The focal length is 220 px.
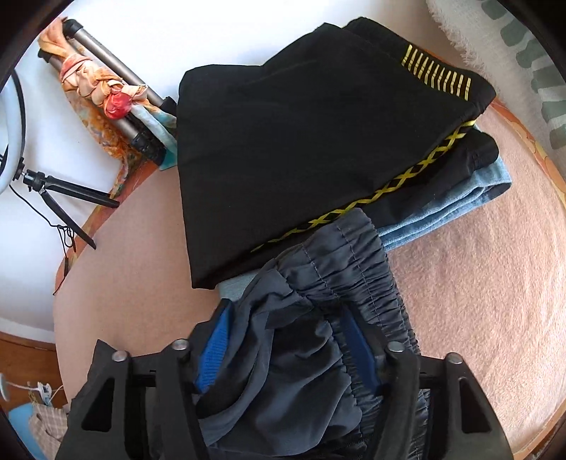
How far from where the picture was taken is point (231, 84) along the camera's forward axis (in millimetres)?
181

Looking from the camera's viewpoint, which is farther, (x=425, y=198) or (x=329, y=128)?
(x=329, y=128)

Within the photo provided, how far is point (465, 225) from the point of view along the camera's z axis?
0.428ft

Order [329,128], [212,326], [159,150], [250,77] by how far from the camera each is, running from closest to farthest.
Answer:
[212,326], [329,128], [250,77], [159,150]

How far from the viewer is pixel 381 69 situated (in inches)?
4.56

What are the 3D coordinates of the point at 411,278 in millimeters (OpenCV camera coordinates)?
(91, 24, 136)

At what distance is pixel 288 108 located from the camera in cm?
15.9

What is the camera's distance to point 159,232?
0.229 m

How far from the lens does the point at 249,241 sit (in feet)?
0.449

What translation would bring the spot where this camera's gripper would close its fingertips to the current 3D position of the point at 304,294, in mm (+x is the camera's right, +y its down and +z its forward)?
(9, -12, -22)

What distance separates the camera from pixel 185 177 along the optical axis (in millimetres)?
180

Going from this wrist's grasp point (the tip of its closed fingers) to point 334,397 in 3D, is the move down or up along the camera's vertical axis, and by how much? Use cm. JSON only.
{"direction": "down", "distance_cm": 5.7}

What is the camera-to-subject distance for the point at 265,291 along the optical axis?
0.355 feet

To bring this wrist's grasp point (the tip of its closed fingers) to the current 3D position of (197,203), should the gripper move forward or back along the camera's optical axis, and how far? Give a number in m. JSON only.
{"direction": "forward", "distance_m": 0.035}

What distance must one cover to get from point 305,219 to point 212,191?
0.265 ft

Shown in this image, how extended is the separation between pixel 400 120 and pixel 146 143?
28.8cm

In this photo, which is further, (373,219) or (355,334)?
(373,219)

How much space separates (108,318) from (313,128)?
0.349 meters

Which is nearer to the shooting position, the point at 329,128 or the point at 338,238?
the point at 338,238

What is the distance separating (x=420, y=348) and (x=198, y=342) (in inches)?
5.52

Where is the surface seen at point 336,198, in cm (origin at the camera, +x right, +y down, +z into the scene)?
(3.0, -2.7, 12.3)

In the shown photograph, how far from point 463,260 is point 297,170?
142 millimetres

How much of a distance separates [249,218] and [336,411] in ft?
0.460

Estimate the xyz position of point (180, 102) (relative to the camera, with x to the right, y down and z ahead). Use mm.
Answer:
(-115, -157, 181)

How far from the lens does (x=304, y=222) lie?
0.127m

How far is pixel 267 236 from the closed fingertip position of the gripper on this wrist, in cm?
4.4

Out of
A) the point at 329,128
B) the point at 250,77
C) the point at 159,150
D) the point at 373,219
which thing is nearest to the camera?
the point at 373,219
